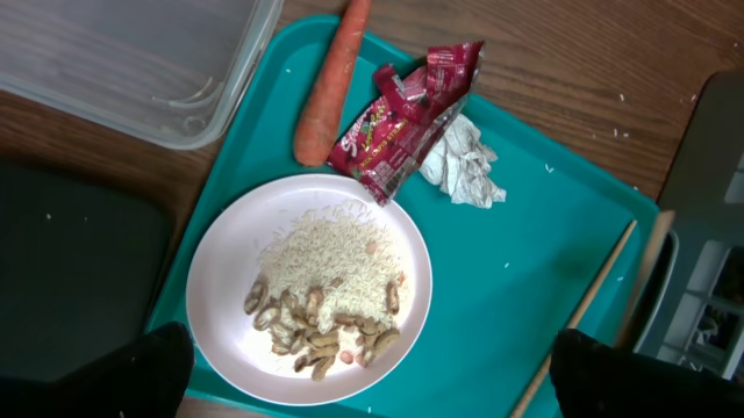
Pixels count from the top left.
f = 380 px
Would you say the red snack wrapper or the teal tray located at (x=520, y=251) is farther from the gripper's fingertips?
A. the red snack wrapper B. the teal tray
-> B.
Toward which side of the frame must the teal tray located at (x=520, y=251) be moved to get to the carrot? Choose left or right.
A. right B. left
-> B.
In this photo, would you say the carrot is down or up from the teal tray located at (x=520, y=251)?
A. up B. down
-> A.
